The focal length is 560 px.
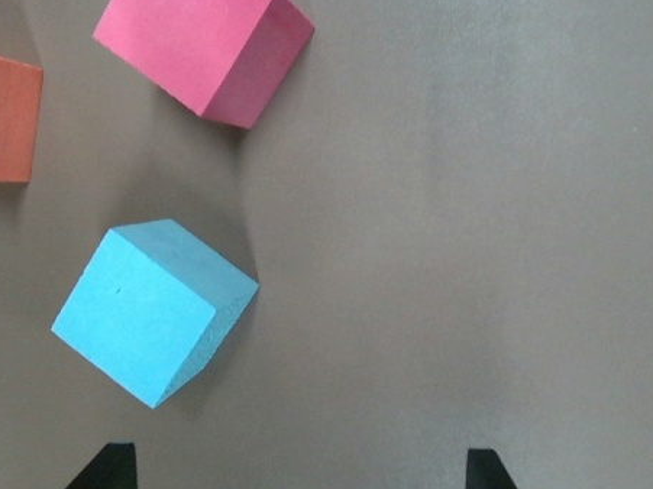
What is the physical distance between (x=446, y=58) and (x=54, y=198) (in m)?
0.225

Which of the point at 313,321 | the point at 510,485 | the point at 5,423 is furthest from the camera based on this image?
the point at 5,423

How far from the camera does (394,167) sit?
0.278 meters

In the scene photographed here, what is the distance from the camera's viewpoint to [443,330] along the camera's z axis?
0.282m

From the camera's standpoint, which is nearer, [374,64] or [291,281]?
[374,64]

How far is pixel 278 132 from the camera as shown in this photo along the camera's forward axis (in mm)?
288

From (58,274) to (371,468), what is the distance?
0.679ft

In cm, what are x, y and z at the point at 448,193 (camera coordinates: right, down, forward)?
(6.0, -2.5, 27.4)

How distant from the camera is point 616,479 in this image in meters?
0.272

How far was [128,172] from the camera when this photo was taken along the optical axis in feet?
1.007

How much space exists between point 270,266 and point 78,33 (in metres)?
0.161

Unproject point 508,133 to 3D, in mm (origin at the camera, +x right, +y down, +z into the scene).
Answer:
(86, -52, 266)

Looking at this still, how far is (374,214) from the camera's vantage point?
0.283 meters

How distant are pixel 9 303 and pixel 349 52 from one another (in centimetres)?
24.2

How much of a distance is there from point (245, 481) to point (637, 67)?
0.953ft

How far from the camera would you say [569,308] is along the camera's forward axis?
0.268 meters

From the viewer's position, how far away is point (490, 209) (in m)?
0.271

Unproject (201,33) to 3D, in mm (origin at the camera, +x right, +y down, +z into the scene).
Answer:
(-50, -85, 229)

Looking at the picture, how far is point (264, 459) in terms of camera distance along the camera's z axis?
0.309 meters

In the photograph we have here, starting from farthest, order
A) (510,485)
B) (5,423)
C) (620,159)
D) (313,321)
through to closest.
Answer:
1. (5,423)
2. (313,321)
3. (620,159)
4. (510,485)

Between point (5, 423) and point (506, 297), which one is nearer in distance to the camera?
point (506, 297)

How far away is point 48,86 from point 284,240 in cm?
15.6

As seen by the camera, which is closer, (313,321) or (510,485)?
(510,485)
